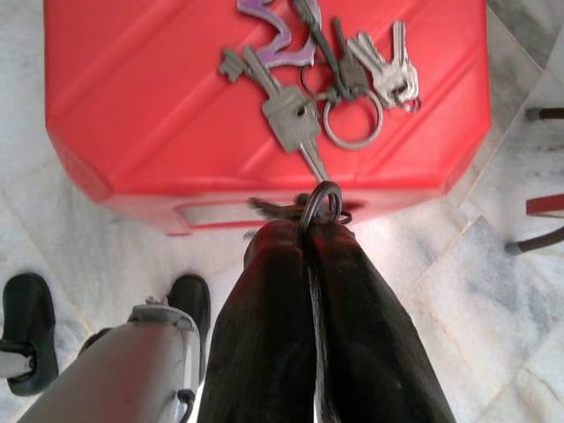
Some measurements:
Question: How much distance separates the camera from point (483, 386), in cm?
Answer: 68.1cm.

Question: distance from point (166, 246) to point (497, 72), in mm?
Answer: 721mm.

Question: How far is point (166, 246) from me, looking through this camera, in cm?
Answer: 61.9cm.

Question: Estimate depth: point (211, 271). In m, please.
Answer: 0.626m.

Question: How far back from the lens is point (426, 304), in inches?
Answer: 26.4in.

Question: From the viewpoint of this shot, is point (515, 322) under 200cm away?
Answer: Yes.

